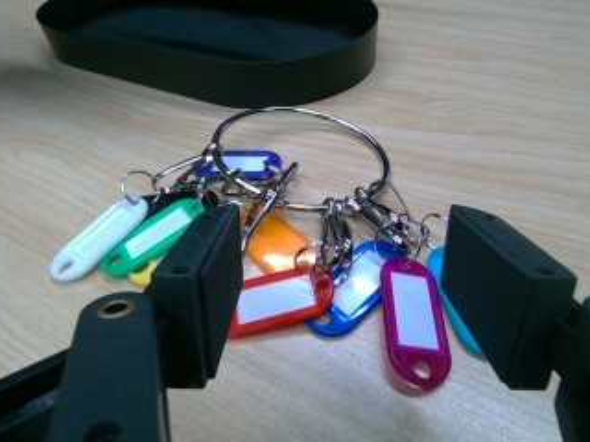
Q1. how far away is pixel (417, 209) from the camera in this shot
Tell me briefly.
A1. Along the camera's viewing axis, pixel (417, 209) is 180 mm out.

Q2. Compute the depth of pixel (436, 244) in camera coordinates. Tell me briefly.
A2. Pixel (436, 244) is at a depth of 164 mm.

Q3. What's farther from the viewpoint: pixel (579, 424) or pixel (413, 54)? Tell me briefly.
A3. Of pixel (579, 424) and pixel (413, 54), the one with the larger depth is pixel (413, 54).

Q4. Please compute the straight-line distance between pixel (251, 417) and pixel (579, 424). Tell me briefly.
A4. From pixel (251, 417) to pixel (579, 424) it is 89 mm.

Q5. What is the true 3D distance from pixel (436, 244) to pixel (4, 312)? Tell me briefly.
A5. Pixel (436, 244) and pixel (4, 312) are 172 mm apart.

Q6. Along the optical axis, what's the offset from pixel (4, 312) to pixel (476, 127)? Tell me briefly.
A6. Depth-wise, pixel (476, 127) exceeds pixel (4, 312) by 66 mm.

